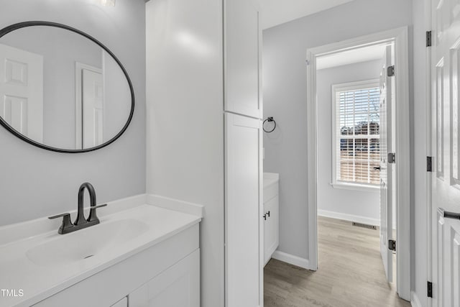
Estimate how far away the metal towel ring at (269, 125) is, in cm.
243.2
